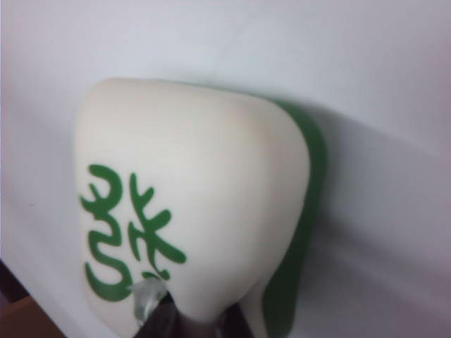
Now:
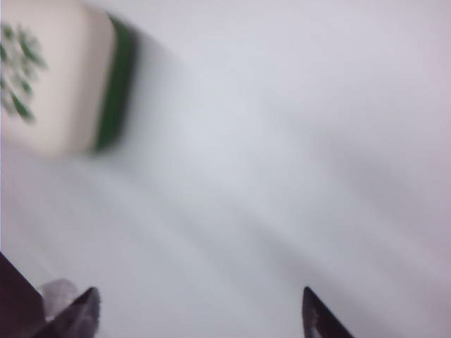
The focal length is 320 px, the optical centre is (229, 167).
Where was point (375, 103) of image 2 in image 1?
out of view
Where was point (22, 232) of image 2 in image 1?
[12, 237]
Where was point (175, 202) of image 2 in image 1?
hidden
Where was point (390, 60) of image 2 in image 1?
out of view
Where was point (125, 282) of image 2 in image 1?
hidden
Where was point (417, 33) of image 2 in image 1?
out of view
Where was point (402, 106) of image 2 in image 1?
out of view
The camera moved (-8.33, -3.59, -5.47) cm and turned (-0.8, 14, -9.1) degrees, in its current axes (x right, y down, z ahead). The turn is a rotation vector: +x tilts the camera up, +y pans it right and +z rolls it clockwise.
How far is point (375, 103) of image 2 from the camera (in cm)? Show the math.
Match in image 1: out of view, so can't triangulate
Depth by eye ≈ 18.5 cm
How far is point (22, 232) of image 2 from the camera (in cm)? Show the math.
Match in image 1: (12, 237)
Lens distortion: small
With the camera's turn undone = (12, 237) rotated by (0.8, -14, 9.1) degrees = (-138, 198)
Disparity in x = -138 - 22 = -160 px
Pixels from centre = -138 - 229 = -367 px
Depth = (focal length · move right - pixels from centre · move ahead) / disparity = (320 · (-8.33) - (-367) · (-5.47)) / (-160) = (-2665.6 - 2007.49) / (-160) = -4673.09 / (-160) = 29.2 cm
